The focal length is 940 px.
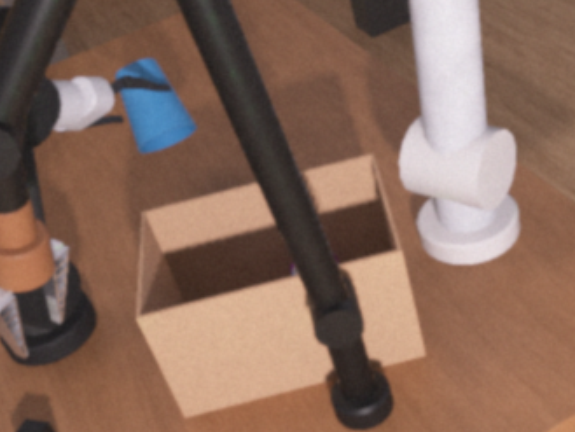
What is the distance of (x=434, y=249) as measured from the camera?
124.4 cm

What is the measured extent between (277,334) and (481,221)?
1.078 ft

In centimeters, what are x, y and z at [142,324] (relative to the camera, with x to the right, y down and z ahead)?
(-15.8, 11.9, 105.7)

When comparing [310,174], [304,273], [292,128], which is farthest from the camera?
[292,128]

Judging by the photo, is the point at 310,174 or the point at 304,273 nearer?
the point at 304,273

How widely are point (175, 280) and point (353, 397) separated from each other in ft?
1.114

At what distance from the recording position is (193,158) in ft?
5.278

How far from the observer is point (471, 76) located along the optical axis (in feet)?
3.645

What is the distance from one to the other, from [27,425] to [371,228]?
491mm

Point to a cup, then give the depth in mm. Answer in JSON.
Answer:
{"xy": [154, 109], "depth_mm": 1379}

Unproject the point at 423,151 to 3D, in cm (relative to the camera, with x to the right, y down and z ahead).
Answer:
(17.2, -8.2, 118.5)

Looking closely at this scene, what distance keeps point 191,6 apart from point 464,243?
58.3 cm

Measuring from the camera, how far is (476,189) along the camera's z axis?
114.7cm

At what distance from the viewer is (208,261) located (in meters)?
1.263

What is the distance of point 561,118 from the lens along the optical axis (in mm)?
2788

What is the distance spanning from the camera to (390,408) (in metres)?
1.065

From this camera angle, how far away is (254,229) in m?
1.239
